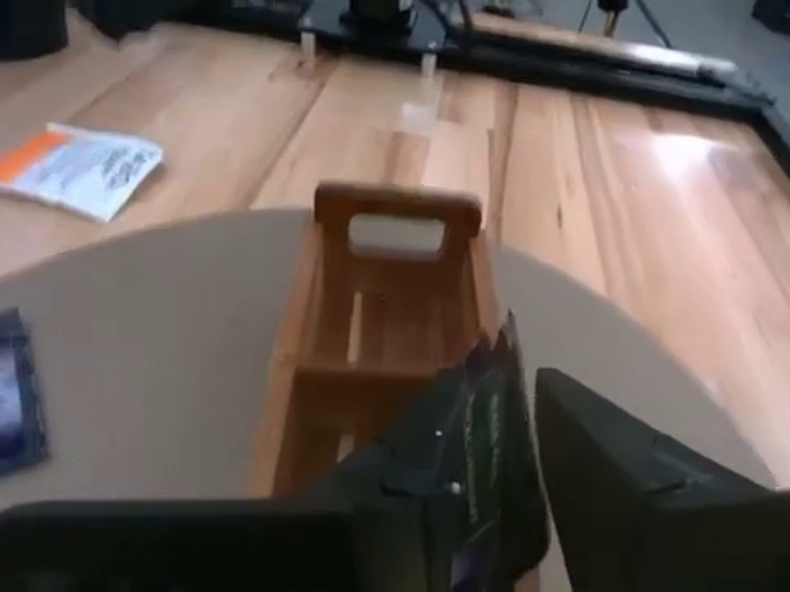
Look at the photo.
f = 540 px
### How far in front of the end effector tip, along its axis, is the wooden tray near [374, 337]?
120 mm

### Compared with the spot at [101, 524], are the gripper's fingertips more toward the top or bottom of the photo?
Top

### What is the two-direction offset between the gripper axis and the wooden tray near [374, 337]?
Left 47 mm, down 44 mm

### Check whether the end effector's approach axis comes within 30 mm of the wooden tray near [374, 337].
No

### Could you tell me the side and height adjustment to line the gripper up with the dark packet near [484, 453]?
Left 5 mm, down 4 mm

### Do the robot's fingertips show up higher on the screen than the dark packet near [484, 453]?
Yes

